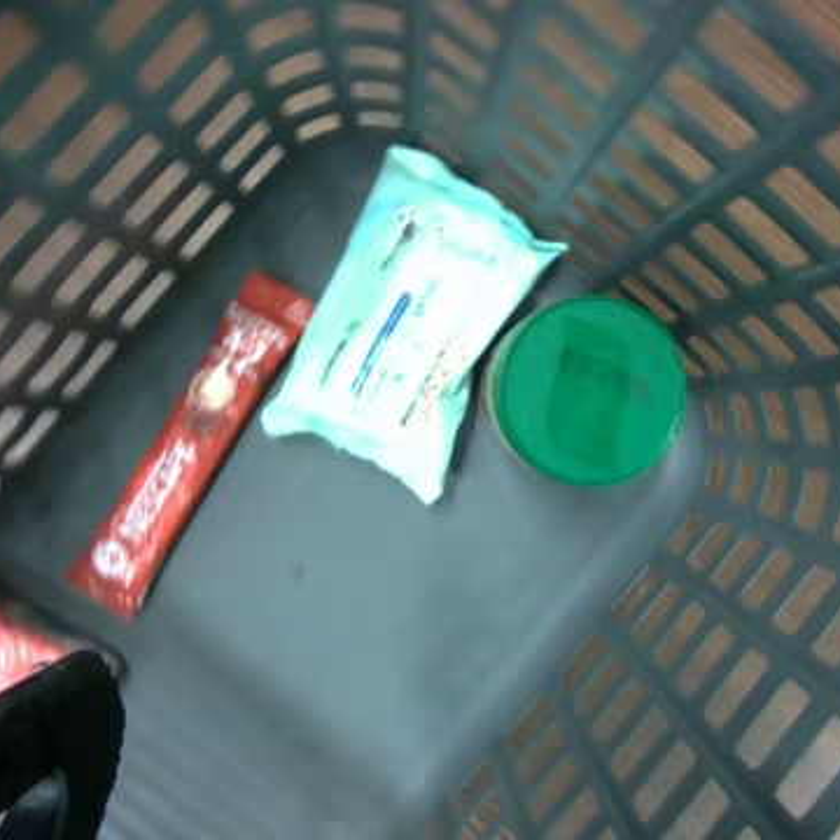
jaw tips to the red packet located at (262, 325) forward along the tool axis (cm): 23.7
the teal plastic wipes packet located at (444, 260) offset left or right of the jaws (cm): left by 2.3
remaining gripper advance to the teal plastic wipes packet located at (444, 260) (cm): 23.3
the red packet located at (262, 325) L/R of the jaws: left
